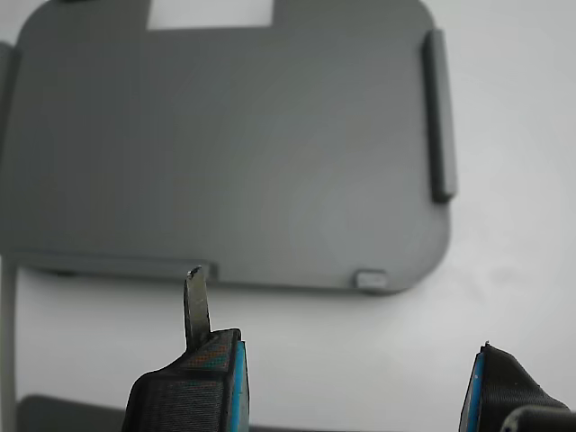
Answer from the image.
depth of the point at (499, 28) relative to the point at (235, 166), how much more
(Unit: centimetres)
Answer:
by 4.8 centimetres
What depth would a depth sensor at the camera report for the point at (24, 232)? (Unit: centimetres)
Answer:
The point at (24, 232) sits about 30.8 centimetres away.
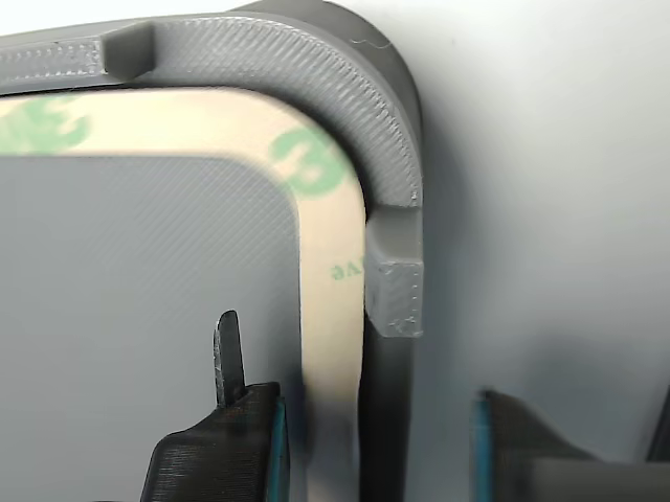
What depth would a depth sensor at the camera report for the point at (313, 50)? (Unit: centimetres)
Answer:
The point at (313, 50) sits about 10.5 centimetres away.
